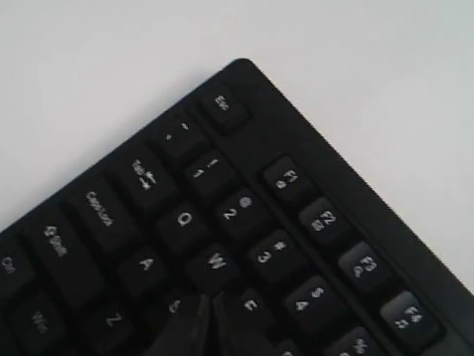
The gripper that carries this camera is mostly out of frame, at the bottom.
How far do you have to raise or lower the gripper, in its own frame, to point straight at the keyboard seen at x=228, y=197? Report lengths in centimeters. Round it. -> 2 cm up
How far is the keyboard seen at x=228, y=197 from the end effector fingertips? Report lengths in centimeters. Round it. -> Approx. 6 cm
